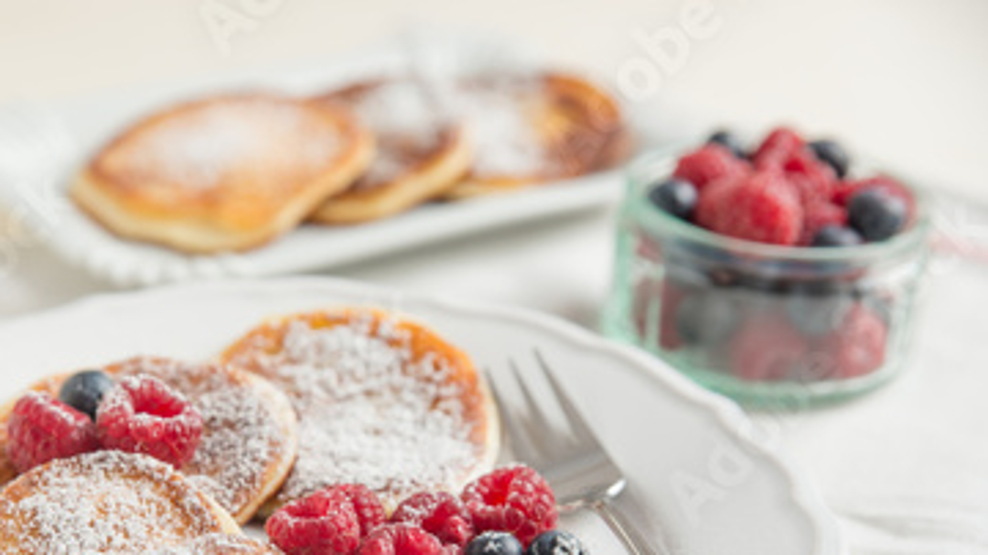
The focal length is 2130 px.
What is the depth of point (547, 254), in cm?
66.2
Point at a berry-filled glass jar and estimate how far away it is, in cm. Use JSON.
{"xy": [761, 303], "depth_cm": 56.4}
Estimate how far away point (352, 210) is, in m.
0.647
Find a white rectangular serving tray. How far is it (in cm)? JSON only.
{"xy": [94, 119], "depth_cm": 71.3}
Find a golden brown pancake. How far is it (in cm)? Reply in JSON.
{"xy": [215, 462], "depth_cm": 49.2}
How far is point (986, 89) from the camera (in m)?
0.819
